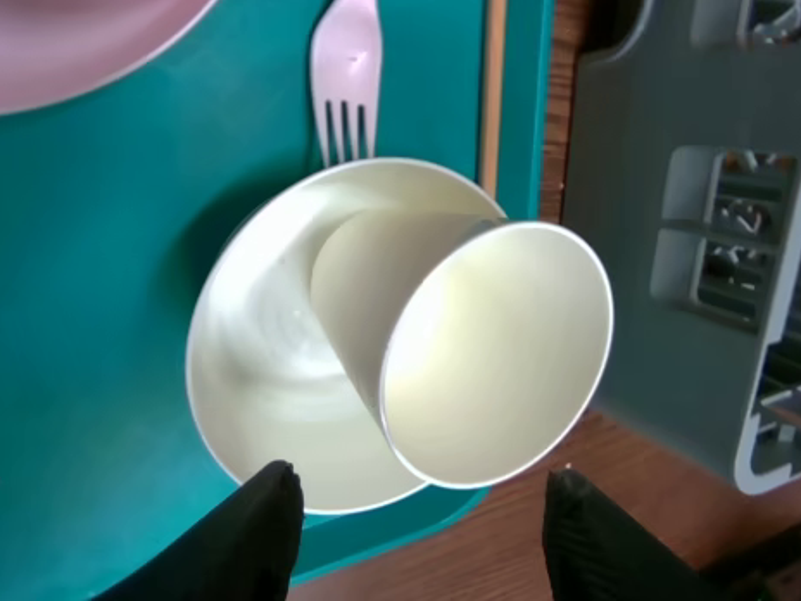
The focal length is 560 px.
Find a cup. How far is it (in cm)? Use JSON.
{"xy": [463, 308], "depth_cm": 20.5}
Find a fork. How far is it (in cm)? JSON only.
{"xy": [347, 50], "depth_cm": 18.7}
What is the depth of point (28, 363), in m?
0.18
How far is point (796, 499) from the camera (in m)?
0.47
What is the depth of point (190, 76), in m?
0.17
